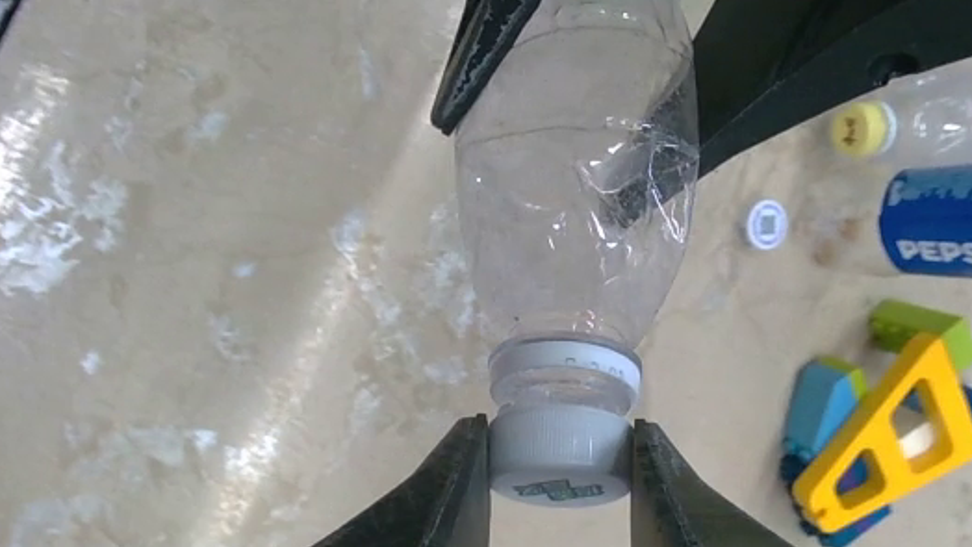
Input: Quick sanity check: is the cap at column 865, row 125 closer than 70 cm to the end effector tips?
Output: Yes
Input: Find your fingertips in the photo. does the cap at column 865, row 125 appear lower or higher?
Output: Higher
